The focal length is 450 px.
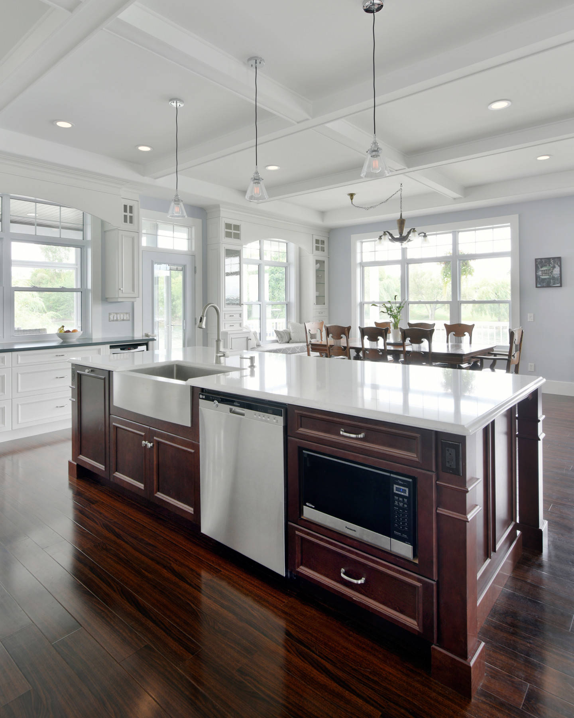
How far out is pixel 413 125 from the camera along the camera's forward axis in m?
4.31

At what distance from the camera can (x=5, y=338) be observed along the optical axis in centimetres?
482

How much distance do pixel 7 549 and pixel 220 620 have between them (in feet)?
4.26

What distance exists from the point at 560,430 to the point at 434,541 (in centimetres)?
372

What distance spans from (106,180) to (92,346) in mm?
1948

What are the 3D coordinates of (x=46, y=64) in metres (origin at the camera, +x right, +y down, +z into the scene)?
(-1.60, -1.96, 2.99)

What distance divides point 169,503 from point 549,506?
2.32 meters

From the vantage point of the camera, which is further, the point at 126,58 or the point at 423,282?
the point at 423,282

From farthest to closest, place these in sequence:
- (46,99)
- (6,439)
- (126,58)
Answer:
1. (6,439)
2. (46,99)
3. (126,58)

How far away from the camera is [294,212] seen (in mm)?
7598

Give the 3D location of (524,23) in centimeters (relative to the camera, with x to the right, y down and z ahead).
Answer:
(142, -200, 269)

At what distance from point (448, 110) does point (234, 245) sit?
12.2 feet

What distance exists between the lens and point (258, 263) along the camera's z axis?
26.0 feet

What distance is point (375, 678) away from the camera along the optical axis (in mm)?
1517

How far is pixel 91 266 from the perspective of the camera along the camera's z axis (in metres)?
5.44

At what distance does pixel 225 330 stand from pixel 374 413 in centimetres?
539

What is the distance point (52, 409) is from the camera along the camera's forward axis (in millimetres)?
4719

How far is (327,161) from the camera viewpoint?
536 cm

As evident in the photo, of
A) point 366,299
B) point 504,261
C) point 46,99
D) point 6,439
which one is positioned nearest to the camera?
point 46,99

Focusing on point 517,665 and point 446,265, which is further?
point 446,265

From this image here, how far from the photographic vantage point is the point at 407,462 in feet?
5.14

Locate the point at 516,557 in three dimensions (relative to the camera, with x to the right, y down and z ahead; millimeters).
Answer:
(1103, 955, 2166)
